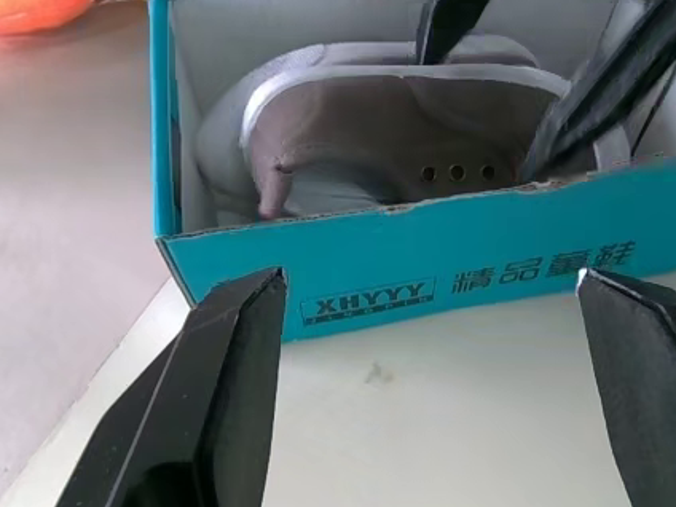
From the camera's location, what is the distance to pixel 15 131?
304mm

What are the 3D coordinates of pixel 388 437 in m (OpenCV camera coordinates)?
(0.019, 0.068, 0.231)

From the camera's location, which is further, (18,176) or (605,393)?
(18,176)

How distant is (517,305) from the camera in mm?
251

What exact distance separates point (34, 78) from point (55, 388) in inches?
6.43

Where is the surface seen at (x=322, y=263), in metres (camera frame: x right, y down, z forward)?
(-0.004, 0.003, 0.200)

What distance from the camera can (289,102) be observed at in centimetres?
20.8

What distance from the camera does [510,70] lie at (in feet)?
0.732

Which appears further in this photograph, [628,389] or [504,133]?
[504,133]

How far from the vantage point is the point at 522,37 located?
0.272 metres

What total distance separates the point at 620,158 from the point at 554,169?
1.68 inches

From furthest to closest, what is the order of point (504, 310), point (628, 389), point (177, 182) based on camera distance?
point (504, 310)
point (177, 182)
point (628, 389)

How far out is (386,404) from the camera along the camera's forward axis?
0.237 metres

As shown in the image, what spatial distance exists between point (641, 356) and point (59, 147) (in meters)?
0.283

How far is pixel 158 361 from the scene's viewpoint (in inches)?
2.89

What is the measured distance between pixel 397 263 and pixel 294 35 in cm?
10.7

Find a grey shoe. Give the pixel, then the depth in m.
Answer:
(399, 115), 0.215 m

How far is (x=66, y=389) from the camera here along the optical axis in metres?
0.244
